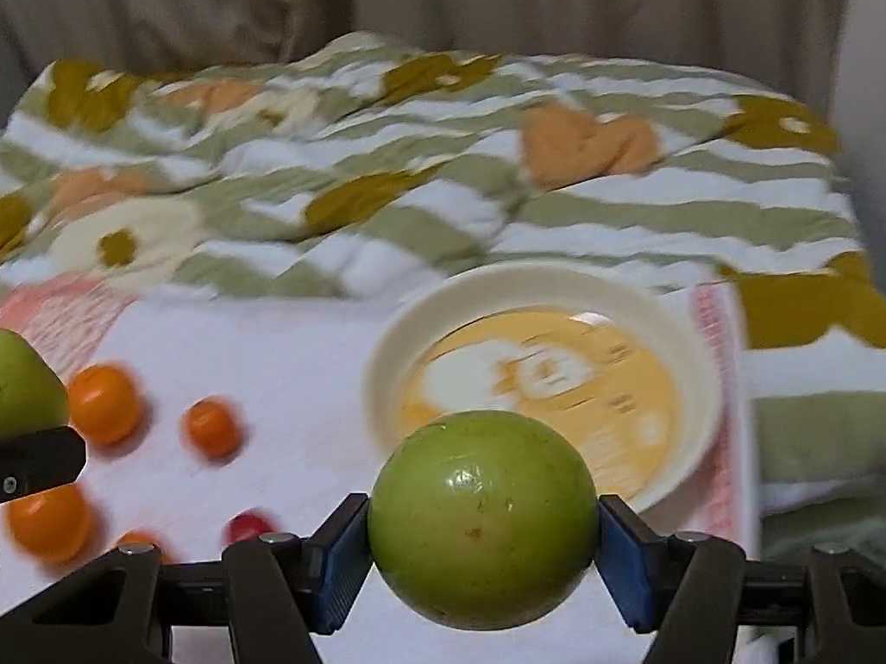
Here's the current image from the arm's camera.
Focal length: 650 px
<question>Is the width of the green apple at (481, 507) greater than 9.3 cm?
A) Yes
B) No</question>
<answer>B) No</answer>
<question>The green apple stays put while the cream oval ceramic dish at (563, 343) is moved to it. Is that move closer to the camera or farther from the camera?
A) farther
B) closer</question>
<answer>B) closer</answer>
<question>quick one: in the image, would the green apple go down or up to get to the cream oval ceramic dish at (563, 343)?
A) down
B) up</question>
<answer>B) up</answer>
